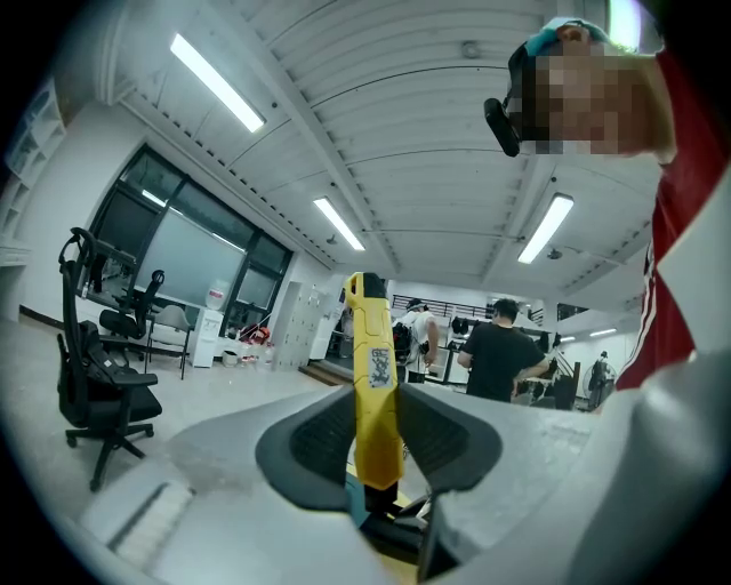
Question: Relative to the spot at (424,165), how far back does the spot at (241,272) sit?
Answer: Roughly 133 centimetres

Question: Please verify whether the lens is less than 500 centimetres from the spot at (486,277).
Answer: Yes

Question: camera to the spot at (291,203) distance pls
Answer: Roughly 251 centimetres

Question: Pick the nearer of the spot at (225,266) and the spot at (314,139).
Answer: The spot at (314,139)

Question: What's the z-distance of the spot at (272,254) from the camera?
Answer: Roughly 333 centimetres

